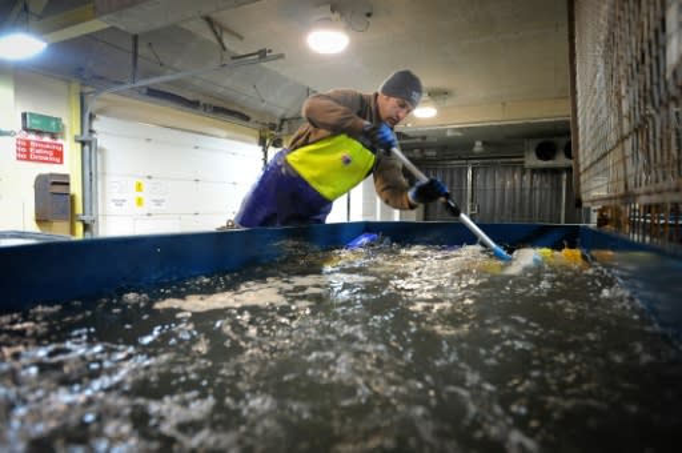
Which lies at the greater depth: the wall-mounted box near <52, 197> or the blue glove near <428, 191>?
The wall-mounted box.
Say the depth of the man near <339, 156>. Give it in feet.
7.9 feet.
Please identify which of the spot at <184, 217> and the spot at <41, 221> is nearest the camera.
The spot at <41, 221>.
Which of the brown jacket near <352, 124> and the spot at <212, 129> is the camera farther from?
The spot at <212, 129>.
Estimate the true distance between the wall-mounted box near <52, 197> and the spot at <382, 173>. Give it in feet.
8.2 feet.
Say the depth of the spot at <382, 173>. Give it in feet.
8.9 feet.
